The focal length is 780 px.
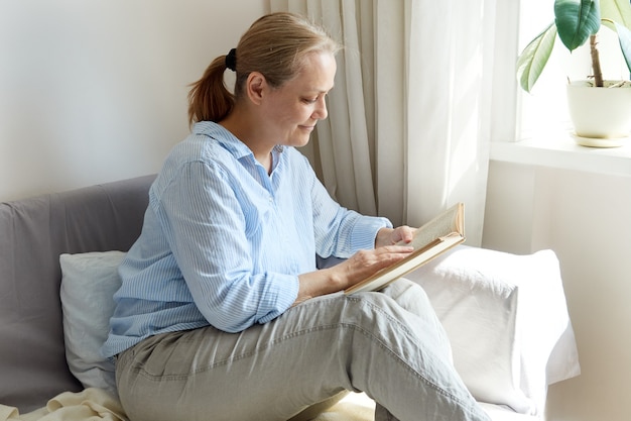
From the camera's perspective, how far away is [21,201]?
1707 mm

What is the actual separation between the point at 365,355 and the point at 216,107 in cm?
66

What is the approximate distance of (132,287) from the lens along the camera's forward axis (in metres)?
1.57

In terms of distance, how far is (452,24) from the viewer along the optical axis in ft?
6.16

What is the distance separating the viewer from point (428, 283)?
1714 mm

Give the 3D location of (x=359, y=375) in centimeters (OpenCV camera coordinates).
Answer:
(8, 28, 134)

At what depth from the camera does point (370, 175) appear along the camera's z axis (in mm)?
2137

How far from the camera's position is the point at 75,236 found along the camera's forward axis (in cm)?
176

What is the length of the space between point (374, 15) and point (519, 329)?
93cm

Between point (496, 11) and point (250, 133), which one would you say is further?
point (496, 11)

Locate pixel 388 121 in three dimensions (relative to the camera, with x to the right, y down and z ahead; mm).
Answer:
(192, -234, 2045)

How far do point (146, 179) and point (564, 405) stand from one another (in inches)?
49.4

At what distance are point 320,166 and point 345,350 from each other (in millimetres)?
1135

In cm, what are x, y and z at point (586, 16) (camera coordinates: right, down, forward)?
(60, -43, 173)

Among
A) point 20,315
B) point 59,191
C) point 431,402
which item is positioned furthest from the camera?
point 59,191

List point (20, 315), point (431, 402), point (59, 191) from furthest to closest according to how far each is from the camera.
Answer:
point (59, 191) → point (20, 315) → point (431, 402)

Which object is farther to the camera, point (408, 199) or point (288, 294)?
point (408, 199)

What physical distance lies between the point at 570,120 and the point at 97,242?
1.32 metres

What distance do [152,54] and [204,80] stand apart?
0.46 m

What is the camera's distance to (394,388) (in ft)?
4.25

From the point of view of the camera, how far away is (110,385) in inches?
64.6

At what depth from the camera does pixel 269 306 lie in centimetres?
144

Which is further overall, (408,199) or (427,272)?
(408,199)
